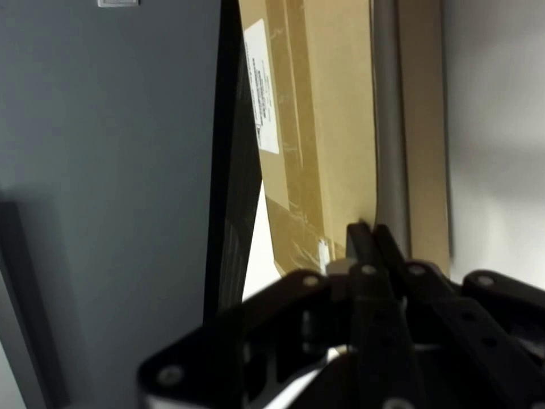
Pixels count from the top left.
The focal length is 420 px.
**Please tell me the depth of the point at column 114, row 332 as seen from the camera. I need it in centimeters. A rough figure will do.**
190

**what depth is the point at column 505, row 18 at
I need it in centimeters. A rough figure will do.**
20

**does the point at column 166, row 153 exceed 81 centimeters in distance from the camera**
yes

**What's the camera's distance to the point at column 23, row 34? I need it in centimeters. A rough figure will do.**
113

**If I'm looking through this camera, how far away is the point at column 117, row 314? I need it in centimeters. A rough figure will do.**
186

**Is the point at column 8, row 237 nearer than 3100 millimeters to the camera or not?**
yes

